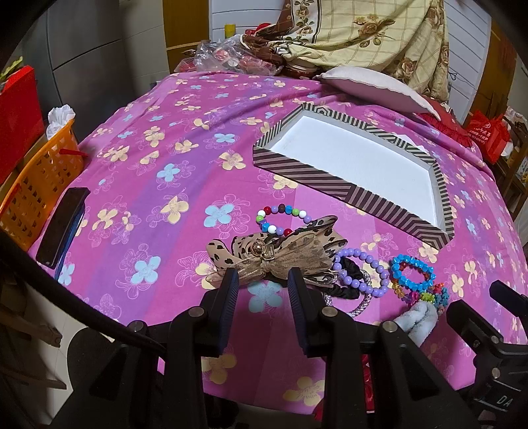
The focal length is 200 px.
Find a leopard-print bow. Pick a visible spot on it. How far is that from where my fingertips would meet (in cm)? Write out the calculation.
Where the fingertips would meet: pixel (264, 274), depth ≈ 13.1 cm
Leopard-print bow: pixel (310, 247), depth ≈ 16.3 cm
Forward = object depth − fingertip depth = 16.3 − 13.1 = 3.2 cm
Right of the fingertips ≈ 3.8 cm
Down from the fingertips ≈ -1.3 cm
Total distance = √(forward² + right² + down²) = √(3.2² + 3.8² + (-1.3)²) = 5.1 cm
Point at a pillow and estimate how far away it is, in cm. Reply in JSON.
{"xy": [375, 87], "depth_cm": 42.9}
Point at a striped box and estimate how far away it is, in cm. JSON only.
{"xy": [276, 163], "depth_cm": 28.0}
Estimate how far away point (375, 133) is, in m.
0.361
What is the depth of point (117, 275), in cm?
19.2
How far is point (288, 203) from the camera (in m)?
0.266
